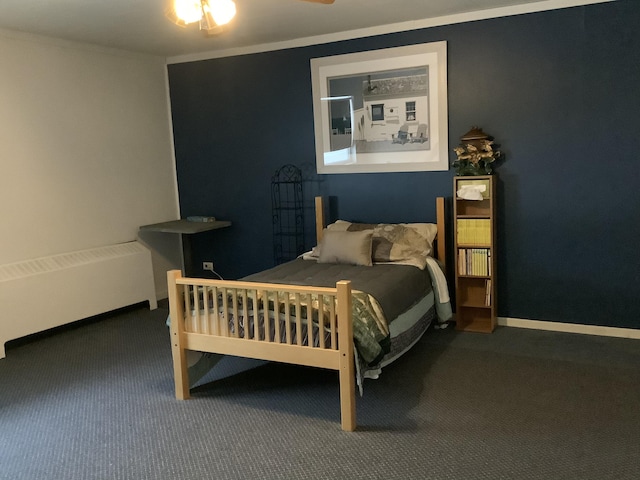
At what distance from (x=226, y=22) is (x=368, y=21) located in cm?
196

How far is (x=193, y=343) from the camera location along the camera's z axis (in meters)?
3.07

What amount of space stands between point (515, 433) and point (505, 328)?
163 cm

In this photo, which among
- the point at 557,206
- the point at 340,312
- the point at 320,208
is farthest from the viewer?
the point at 320,208

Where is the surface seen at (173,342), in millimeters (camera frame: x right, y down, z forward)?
(-816, 571, 3092)

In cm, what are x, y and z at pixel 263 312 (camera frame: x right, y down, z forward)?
(-30, 39, 297)

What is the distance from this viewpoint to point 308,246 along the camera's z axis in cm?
497

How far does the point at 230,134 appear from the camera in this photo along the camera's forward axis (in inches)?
203

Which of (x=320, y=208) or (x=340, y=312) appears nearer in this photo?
(x=340, y=312)

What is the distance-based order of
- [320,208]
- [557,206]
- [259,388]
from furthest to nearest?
1. [320,208]
2. [557,206]
3. [259,388]

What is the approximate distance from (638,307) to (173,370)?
3126 millimetres

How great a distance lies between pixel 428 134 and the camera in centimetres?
428

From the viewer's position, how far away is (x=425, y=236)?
4.21 m

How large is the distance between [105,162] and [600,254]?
4.00 metres

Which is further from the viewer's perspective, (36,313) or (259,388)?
(36,313)

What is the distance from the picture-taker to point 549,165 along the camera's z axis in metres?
3.92

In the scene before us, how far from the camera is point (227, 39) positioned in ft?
15.1

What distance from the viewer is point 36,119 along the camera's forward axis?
14.0ft

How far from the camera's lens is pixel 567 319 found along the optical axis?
402 centimetres

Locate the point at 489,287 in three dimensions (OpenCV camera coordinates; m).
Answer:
(1.23, 0.34, 4.02)

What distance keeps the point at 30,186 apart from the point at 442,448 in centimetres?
354

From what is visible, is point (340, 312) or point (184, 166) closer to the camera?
point (340, 312)

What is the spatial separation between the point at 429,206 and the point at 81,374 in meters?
2.77
